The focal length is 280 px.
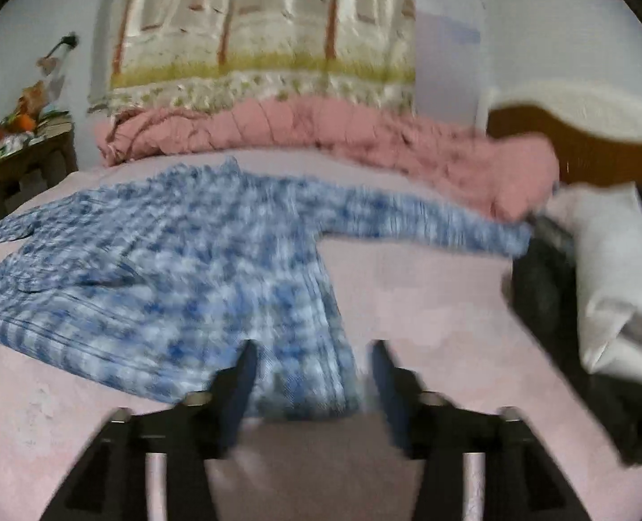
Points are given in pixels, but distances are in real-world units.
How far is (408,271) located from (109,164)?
1.092 metres

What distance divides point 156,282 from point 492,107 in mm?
1515

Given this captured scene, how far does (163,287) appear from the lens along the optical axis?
24.4 cm

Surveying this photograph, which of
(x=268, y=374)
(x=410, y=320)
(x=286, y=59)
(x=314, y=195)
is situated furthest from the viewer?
(x=286, y=59)

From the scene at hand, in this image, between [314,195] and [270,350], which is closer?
[270,350]

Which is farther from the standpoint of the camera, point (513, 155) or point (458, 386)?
point (513, 155)

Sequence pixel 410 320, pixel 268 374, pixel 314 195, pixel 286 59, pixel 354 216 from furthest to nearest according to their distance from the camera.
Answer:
pixel 286 59
pixel 314 195
pixel 354 216
pixel 410 320
pixel 268 374

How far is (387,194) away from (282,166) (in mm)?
303

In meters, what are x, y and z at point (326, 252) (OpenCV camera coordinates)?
(0.006, -0.009, 0.322)

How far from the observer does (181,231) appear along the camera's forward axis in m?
0.349

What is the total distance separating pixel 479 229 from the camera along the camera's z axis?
0.416m

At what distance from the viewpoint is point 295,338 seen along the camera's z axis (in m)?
0.191

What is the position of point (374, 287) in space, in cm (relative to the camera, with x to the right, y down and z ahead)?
(5.4, 2.7, 27.2)

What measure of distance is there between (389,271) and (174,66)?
1328mm

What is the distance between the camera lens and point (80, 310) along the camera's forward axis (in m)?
0.184

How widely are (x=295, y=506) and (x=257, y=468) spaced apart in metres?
0.030

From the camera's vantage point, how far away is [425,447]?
2.37 inches

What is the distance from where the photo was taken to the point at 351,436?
0.448 feet

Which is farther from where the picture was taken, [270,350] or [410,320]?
[410,320]

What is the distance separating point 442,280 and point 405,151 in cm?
53.6

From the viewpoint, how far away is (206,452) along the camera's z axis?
0.194 ft

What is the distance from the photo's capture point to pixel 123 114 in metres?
0.772

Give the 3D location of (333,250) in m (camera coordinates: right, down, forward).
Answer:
(0.015, -0.012, 0.328)
